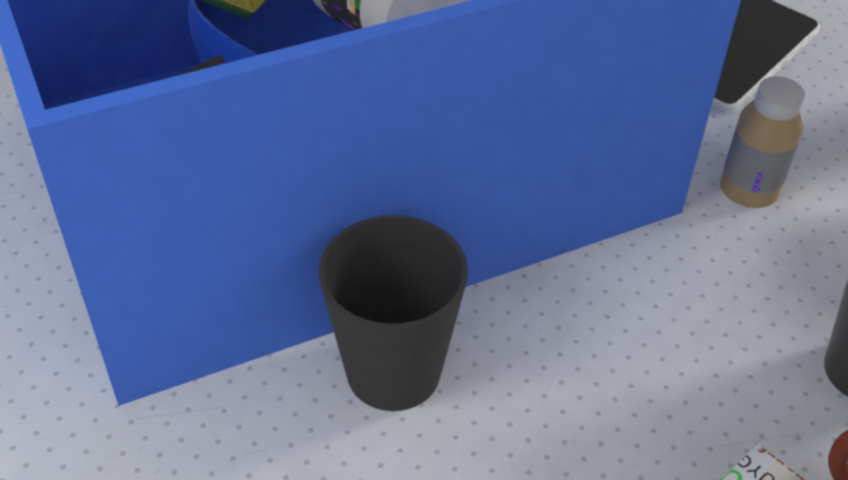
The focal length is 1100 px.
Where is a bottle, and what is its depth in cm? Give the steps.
Position in the image: (764, 144)
Edge pixels: (743, 205), (786, 78)
Apparent size = √((786 - 743)² + (205 - 78)²) = 134 px
True size ≈ 9.5 cm
Distance from the camera = focal length × true size / apparent size = 1100 × 9.5 / 134 = 78.0 cm
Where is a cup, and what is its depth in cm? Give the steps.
Position in the image: (393, 290)
Edge pixels: (377, 217), (429, 397)
Apparent size = √((429 - 377)² + (397 - 217)²) = 187 px
True size ≈ 11.3 cm
Distance from the camera = focal length × true size / apparent size = 1100 × 11.3 / 187 = 66.5 cm
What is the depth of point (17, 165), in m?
0.79
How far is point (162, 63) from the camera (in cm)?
85.5
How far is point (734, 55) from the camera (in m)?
0.88
